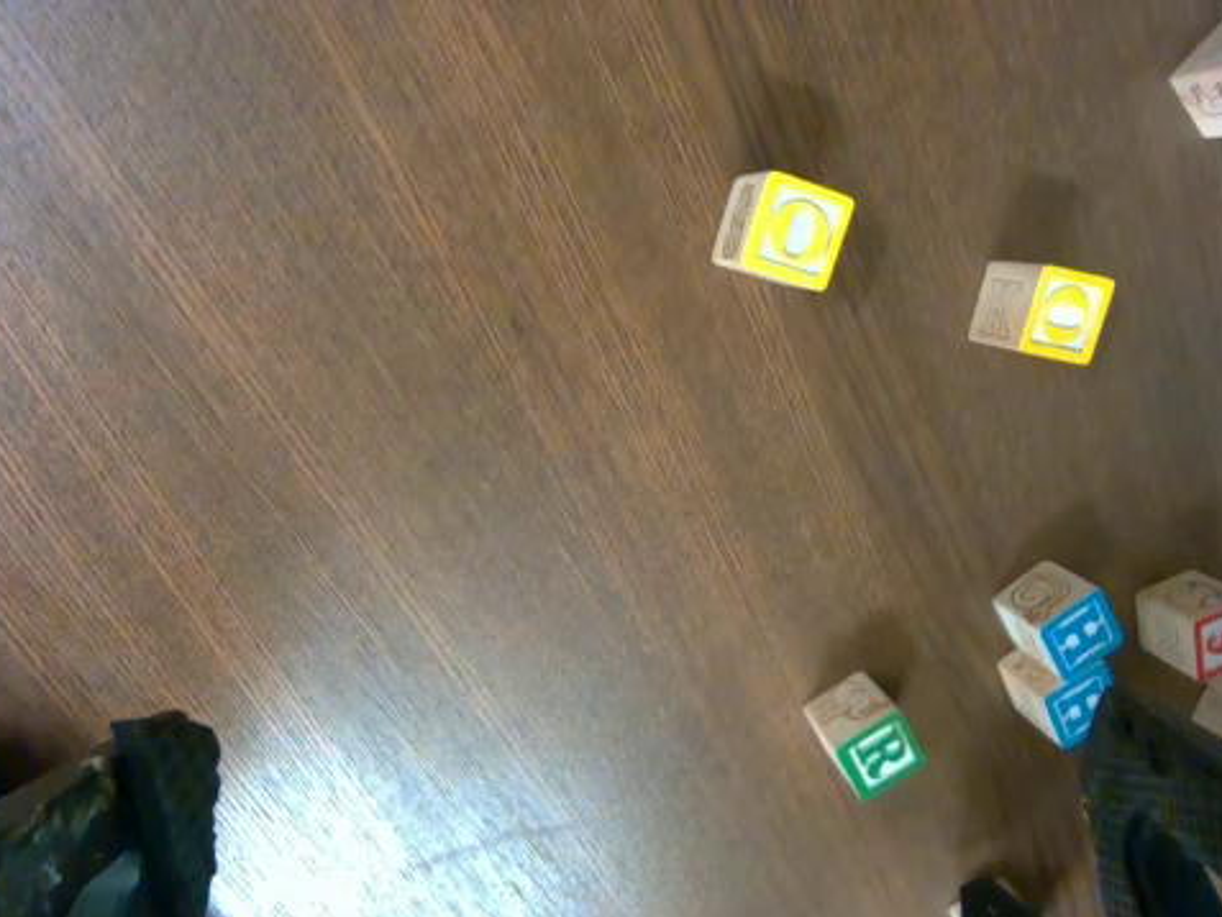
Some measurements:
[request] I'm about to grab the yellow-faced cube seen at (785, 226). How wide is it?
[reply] Approximately 3.9 cm.
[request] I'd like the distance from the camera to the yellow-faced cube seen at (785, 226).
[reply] I'd estimate 25.7 cm.
